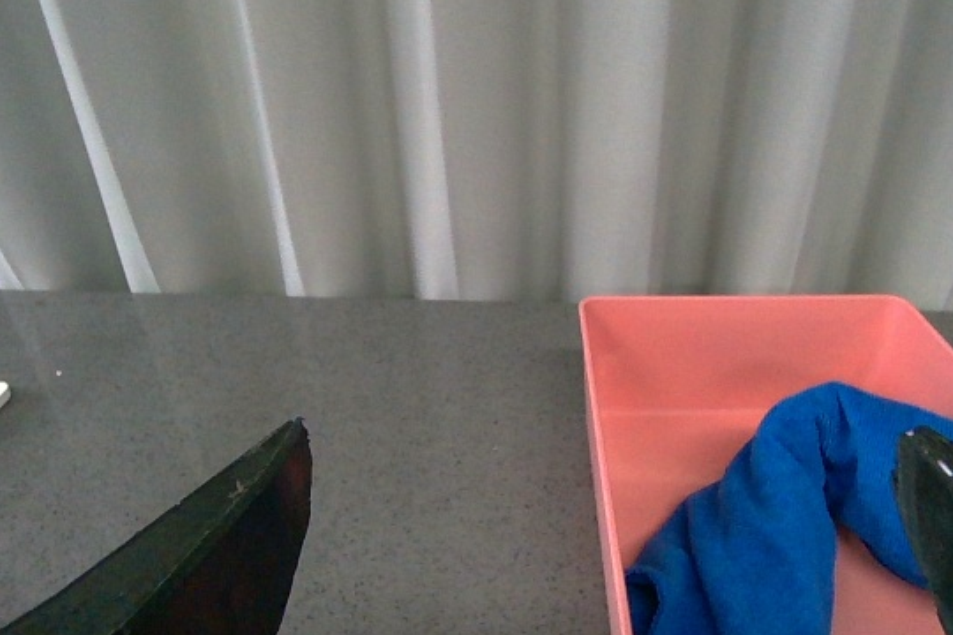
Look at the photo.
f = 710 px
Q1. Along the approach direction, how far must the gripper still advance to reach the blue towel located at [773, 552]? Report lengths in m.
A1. 0.162 m.

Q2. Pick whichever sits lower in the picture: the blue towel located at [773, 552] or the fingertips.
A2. The blue towel located at [773, 552] is lower in the picture.

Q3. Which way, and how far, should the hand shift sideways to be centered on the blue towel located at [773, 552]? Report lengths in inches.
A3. From here, 4.4 in to the right.

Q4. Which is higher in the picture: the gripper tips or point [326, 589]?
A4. The gripper tips are higher in the picture.

